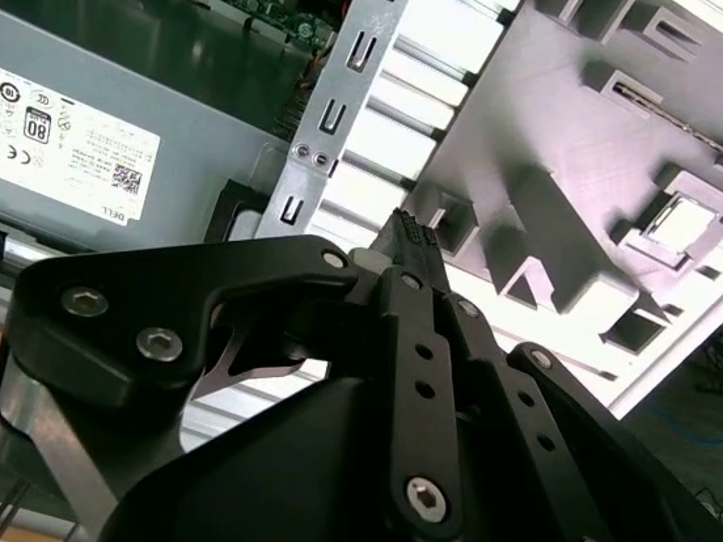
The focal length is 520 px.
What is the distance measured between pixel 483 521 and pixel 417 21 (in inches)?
11.90

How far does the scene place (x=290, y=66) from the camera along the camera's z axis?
313 mm

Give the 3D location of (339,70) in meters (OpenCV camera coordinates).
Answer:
(-0.007, -0.063, 0.162)

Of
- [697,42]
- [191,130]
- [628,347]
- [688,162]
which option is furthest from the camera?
[628,347]

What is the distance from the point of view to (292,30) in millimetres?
302

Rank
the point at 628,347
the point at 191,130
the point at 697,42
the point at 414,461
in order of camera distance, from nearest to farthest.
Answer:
1. the point at 414,461
2. the point at 191,130
3. the point at 697,42
4. the point at 628,347

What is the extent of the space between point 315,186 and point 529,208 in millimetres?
195

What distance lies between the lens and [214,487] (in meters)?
0.061

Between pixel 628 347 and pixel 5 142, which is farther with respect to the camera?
pixel 628 347

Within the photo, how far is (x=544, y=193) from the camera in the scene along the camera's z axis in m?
0.327

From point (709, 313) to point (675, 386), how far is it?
4.598 ft

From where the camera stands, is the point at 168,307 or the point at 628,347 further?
the point at 628,347

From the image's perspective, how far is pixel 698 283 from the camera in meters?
0.402

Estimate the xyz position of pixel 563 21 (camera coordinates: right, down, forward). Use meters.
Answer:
(0.116, -0.143, 0.296)

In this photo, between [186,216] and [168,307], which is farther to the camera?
[186,216]

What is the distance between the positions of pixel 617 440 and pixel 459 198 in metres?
0.272

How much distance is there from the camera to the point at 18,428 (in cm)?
8.1

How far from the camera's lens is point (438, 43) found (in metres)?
0.317

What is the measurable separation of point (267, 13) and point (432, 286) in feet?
0.764

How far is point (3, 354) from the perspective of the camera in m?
0.079

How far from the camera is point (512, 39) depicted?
0.310 m

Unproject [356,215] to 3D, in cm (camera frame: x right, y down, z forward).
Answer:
(-0.3, -4.1, 38.0)
